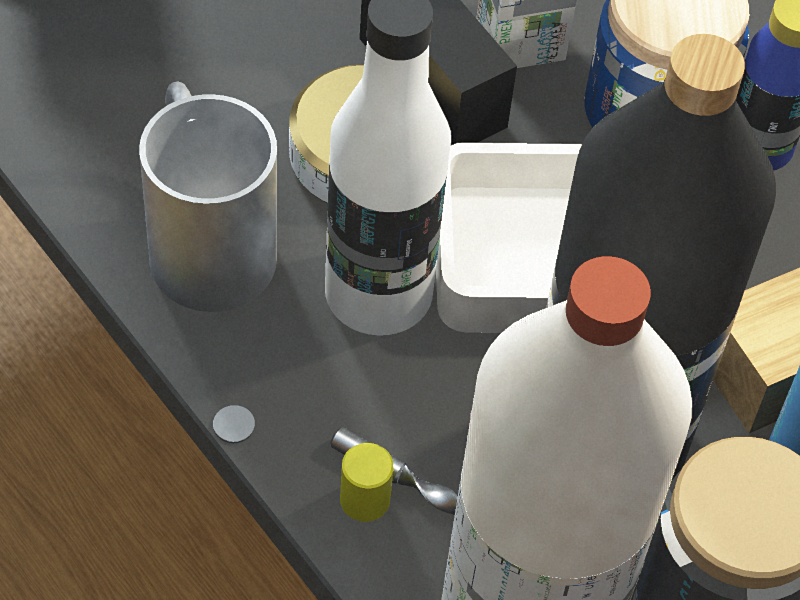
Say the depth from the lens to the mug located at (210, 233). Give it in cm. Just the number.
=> 105.4
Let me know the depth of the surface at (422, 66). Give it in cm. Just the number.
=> 95.6
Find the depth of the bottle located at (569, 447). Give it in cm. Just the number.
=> 79.4
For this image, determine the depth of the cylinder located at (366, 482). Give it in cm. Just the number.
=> 101.9
